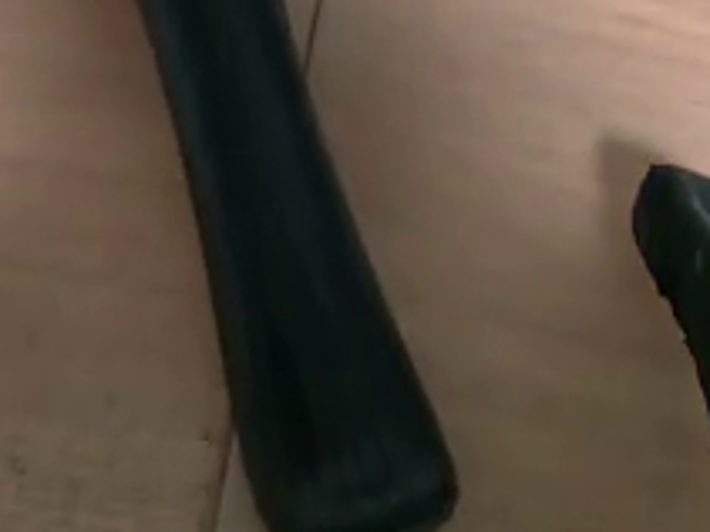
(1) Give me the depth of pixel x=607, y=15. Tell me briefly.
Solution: In camera coordinates, pixel x=607, y=15 has a depth of 15.6 cm.
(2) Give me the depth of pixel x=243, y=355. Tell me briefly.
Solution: In camera coordinates, pixel x=243, y=355 has a depth of 13.2 cm.
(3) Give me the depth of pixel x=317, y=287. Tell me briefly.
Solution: In camera coordinates, pixel x=317, y=287 has a depth of 13.2 cm.
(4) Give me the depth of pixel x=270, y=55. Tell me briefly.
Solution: In camera coordinates, pixel x=270, y=55 has a depth of 13.6 cm.
